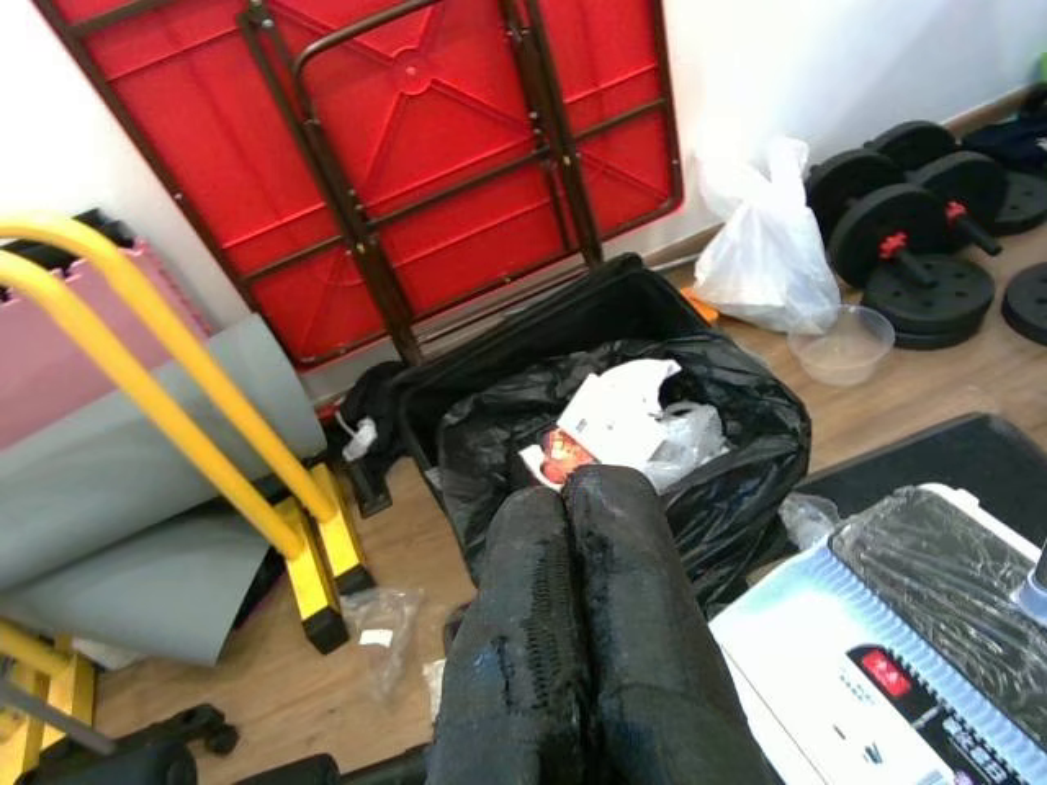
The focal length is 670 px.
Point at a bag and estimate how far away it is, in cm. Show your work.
Position in the image: (761, 270)
Edges: (738, 161), (775, 330)
Span in pixels = √((775 − 738)² + (330 − 161)²) = 173 px
Physical span ≈ 33.8 cm
Depth = focal length × physical span ÷ span in pixels = 670 × 33.8 ÷ 173 = 130.9 cm
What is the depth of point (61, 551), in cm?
97.4
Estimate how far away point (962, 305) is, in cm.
115.1
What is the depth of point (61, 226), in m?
0.802
